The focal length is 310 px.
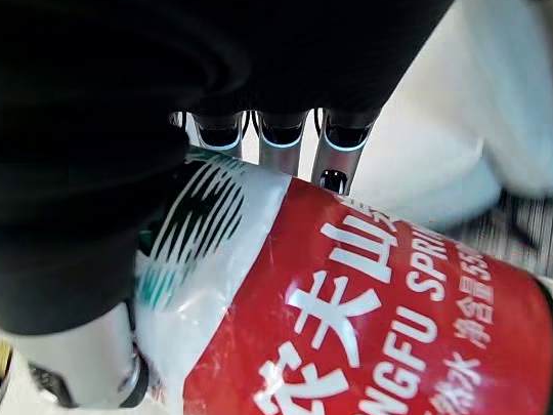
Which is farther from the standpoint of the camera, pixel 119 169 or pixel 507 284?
pixel 507 284

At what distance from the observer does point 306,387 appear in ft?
0.23

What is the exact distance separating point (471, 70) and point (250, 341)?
1.162ft

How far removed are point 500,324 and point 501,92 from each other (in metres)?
0.35

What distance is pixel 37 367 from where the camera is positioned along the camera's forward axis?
0.209 ft

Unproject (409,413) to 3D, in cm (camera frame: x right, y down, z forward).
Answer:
(2.9, 4.5, 6.8)

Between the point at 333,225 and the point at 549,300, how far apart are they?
2.28 inches

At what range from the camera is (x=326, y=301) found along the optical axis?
0.245 ft

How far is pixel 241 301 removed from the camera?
3.01 inches

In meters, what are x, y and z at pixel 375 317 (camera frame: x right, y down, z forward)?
(0.023, 0.026, 0.074)

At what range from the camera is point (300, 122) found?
0.13 metres

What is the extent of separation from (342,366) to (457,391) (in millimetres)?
25

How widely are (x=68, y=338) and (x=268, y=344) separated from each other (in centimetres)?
4.3

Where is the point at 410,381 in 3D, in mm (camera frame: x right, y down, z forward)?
(30, 39, 70)

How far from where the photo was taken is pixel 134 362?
0.08 meters

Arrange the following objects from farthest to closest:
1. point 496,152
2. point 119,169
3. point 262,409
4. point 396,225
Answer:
point 496,152 > point 396,225 > point 262,409 > point 119,169

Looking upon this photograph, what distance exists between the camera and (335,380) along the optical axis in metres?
0.07

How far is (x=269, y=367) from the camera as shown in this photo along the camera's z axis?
7.1cm

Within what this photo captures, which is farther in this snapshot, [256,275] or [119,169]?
[256,275]

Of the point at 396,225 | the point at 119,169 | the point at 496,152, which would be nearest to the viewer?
the point at 119,169

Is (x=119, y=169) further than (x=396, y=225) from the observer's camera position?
No

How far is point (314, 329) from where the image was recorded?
0.237 ft
